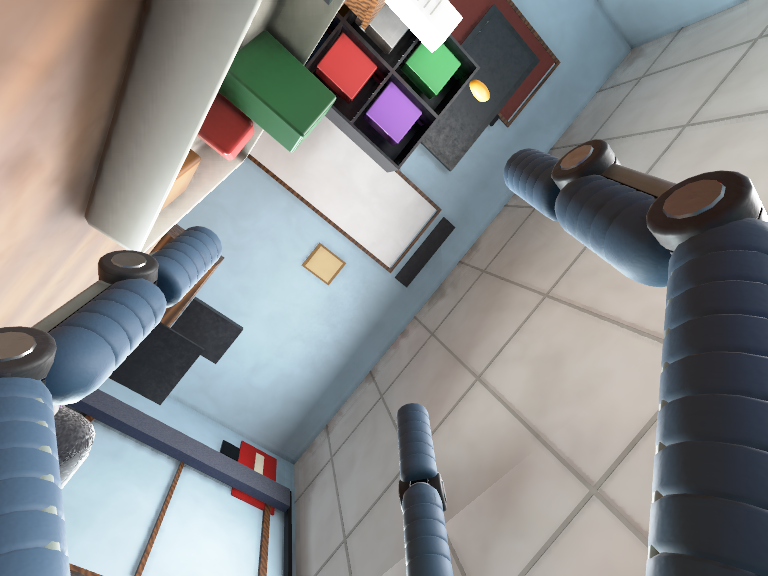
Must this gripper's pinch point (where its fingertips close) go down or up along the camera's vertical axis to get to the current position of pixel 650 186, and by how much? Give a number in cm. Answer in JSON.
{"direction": "up", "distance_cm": 2.2}

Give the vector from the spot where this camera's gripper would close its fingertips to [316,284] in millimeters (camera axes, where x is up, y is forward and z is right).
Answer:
(37, 4011, -706)

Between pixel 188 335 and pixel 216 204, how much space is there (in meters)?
1.324

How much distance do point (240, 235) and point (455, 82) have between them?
2379 mm

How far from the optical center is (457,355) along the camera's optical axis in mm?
3388

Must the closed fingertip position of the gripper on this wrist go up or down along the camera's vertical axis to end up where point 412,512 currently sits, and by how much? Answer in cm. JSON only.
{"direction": "down", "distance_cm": 8.3}

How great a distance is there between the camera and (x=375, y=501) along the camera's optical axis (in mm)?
3038

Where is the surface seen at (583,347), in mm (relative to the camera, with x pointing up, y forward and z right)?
(-360, 2411, 1208)

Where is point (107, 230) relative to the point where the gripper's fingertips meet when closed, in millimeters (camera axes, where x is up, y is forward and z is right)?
(33, 53, -151)

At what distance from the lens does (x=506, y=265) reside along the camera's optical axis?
3661 millimetres

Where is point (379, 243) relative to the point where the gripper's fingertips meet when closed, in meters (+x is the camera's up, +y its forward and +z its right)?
(0.472, 4.051, -0.046)

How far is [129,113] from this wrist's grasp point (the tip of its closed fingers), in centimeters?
12.9

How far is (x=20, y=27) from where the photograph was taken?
10.5 cm

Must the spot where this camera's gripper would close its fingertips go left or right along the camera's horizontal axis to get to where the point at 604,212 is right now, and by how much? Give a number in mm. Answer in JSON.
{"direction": "right", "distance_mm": 48}

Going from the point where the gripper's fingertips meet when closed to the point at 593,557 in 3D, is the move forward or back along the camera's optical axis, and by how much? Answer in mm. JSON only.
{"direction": "forward", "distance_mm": 1527}

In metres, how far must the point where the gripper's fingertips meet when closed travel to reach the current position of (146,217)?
0.133

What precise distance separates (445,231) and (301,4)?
4189mm

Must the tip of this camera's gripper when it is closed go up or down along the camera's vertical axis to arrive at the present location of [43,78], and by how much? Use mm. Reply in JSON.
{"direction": "up", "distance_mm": 66}

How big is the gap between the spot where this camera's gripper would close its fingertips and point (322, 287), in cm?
408.4

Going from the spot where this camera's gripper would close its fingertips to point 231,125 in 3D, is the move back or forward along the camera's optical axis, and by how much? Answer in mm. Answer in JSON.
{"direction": "forward", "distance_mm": 91}
